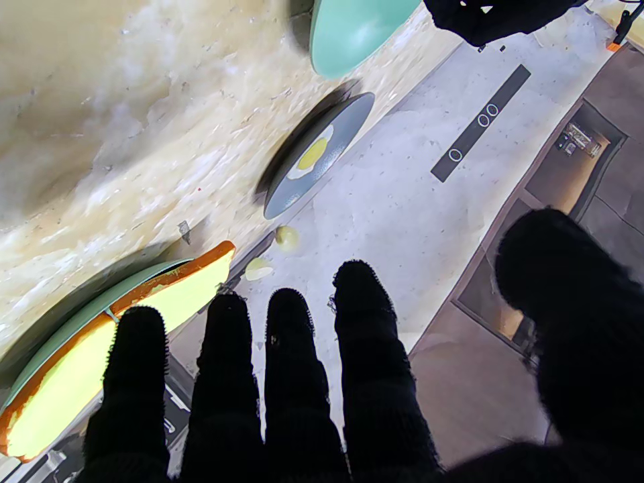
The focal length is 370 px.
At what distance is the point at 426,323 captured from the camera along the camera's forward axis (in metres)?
0.660

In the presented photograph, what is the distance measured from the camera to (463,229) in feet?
2.406

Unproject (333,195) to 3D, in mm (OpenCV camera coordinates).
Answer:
(22, -88, 697)

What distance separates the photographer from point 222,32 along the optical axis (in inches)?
6.20

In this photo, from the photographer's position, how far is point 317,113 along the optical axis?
1.152 ft

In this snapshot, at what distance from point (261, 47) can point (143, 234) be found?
0.140m

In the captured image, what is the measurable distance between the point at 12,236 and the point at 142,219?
0.264 ft

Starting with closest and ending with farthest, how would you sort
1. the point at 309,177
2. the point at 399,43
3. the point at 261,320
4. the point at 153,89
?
the point at 153,89
the point at 399,43
the point at 309,177
the point at 261,320

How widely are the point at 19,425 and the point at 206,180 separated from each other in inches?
7.53

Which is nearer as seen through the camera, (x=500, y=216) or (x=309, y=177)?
(x=309, y=177)

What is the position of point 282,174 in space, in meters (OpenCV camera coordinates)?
(-0.038, -0.063, 0.346)

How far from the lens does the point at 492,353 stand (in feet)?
2.163

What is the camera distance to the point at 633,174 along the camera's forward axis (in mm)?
850

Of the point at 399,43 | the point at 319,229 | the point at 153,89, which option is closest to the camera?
the point at 153,89

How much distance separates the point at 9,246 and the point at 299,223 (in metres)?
0.523

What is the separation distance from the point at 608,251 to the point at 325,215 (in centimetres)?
60.7

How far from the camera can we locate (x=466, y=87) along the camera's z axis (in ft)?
2.743

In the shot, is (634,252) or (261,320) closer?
(261,320)

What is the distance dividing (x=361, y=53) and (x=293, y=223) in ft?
1.408

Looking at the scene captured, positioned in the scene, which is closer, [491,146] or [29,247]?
[29,247]

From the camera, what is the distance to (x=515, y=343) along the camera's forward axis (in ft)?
2.201

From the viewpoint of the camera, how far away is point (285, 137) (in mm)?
332

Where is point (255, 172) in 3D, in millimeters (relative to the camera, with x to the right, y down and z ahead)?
(-62, -63, 336)
